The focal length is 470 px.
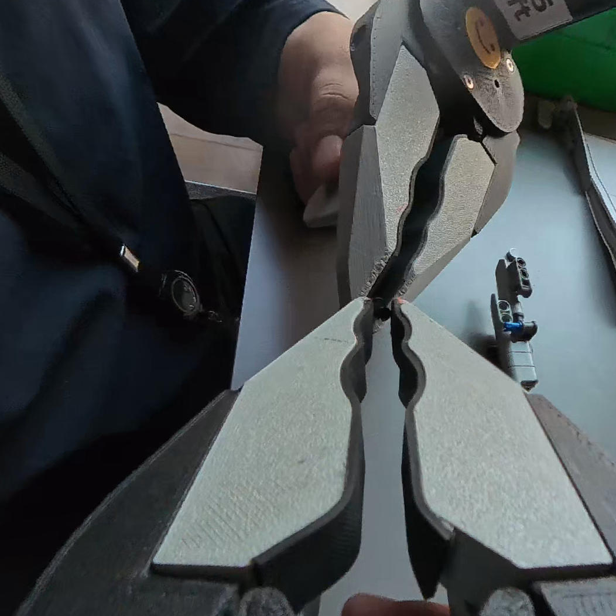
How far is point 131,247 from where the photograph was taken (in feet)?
0.843

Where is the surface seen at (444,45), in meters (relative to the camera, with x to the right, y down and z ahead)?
(0.055, -0.101, 0.187)

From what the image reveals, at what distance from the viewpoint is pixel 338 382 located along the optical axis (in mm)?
97

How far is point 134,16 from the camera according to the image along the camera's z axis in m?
0.281

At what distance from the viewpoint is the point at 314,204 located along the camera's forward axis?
20.4 cm

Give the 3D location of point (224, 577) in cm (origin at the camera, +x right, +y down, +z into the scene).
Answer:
(-1.1, 3.6, 6.3)

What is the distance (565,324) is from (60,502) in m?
0.286

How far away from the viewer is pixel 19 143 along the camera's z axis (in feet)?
0.664

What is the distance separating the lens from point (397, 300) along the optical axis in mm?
130

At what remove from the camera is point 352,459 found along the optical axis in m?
0.078

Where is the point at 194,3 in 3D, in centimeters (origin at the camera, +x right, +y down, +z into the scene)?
(-5.3, -15.2, 26.7)

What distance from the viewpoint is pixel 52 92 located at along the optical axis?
208mm

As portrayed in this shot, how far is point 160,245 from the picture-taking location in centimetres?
27.7

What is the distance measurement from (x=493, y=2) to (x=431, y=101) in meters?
0.070
